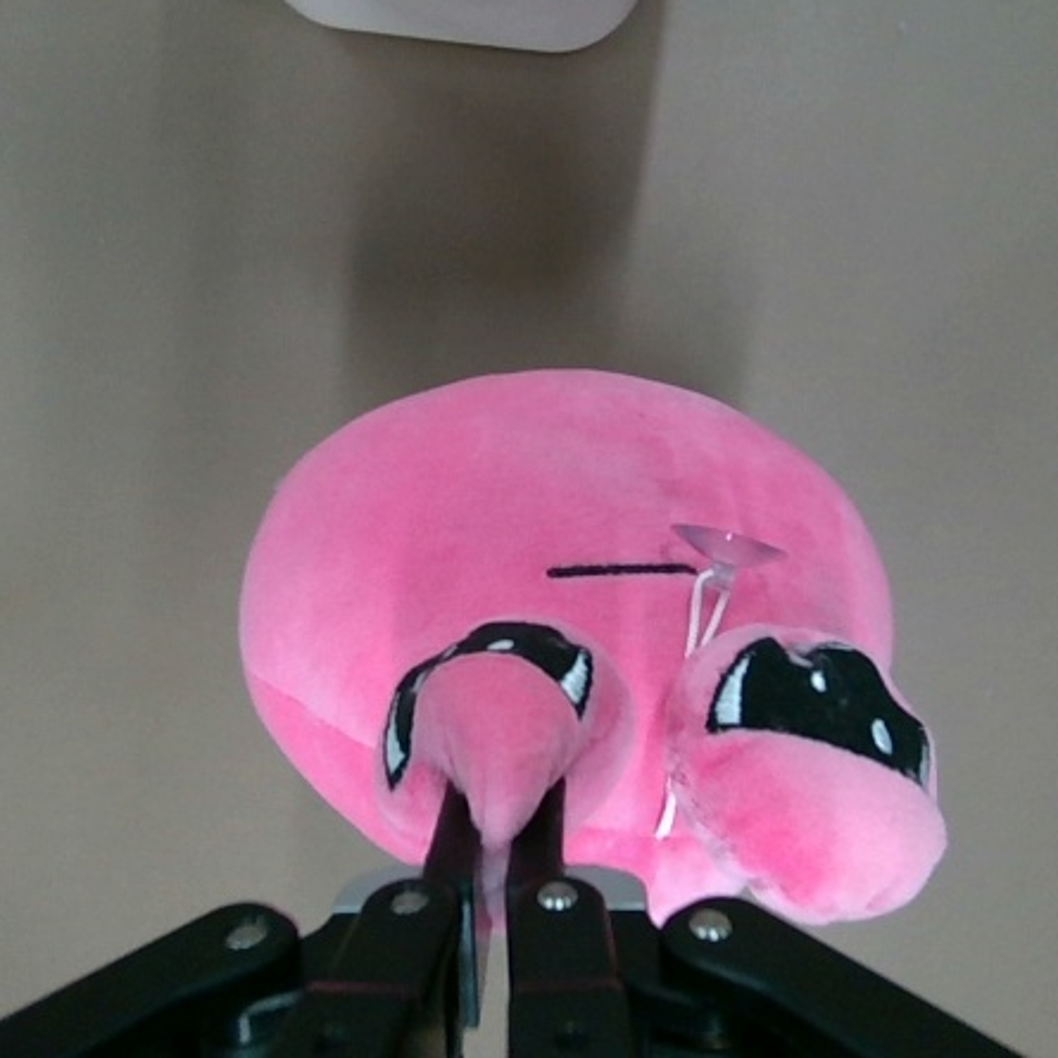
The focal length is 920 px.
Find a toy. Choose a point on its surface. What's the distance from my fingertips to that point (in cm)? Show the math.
Where the fingertips would meet: pixel (506, 826), depth: about 16.4 cm
Toy: pixel (526, 581), depth: about 22.3 cm
Forward = object depth - fingertip depth = 22.3 - 16.4 = 5.9 cm
Right of the fingertips: about 0.1 cm
Down from the fingertips: about -3.8 cm
Straight-line distance = sqrt(forward^2 + right^2 + down^2) = sqrt(5.9^2 + 0.1^2 + (-3.8)^2) = 7.0 cm
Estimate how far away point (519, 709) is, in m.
0.17
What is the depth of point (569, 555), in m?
0.23
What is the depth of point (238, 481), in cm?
50.3
